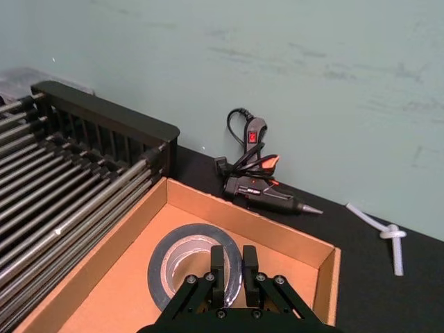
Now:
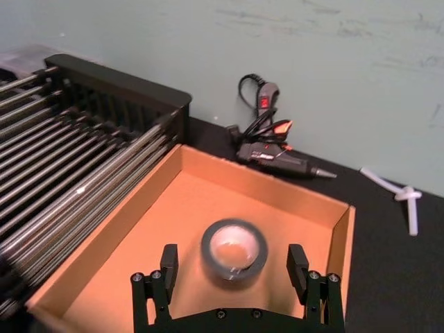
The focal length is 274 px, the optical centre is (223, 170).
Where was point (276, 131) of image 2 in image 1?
[263, 166]
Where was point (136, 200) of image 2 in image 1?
[117, 237]
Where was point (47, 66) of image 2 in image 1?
[33, 93]
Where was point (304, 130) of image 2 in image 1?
[291, 165]
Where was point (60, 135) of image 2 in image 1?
[44, 162]
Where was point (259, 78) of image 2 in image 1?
[247, 112]
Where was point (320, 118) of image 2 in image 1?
[307, 154]
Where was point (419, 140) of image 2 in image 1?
[402, 179]
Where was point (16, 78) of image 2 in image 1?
[4, 102]
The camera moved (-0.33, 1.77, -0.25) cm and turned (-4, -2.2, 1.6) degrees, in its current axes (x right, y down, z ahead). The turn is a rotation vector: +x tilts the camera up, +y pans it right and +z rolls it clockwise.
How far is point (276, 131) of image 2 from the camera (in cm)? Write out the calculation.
Same point in image 1: (263, 166)
Lens distortion: small
Corrected for the turn = (263, 166) rotated by (4, 2.2, -1.6) degrees = (274, 145)
Disparity in y = 145 - 131 = 14 px
Pixels from centre = 145 - 170 = -25 px
Depth = (focal length * move down - pixels from centre * move ahead) / disparity = (274 * 1.77 - (-25) * (-0.25)) / 14 = (484.98 - 6.25) / 14 = 478.73 / 14 = 34.2 cm
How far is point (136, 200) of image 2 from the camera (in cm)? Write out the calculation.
Same point in image 1: (117, 237)
Lens distortion: small
Corrected for the turn = (117, 237) rotated by (4, 2.2, -1.6) degrees = (132, 219)
Disparity in y = 219 - 200 = 19 px
Pixels from centre = 219 - 170 = 49 px
Depth = (focal length * move down - pixels from centre * move ahead) / disparity = (274 * 1.77 - 49 * (-0.25)) / 19 = (484.98 - (-12.25)) / 19 = 497.23 / 19 = 26.2 cm
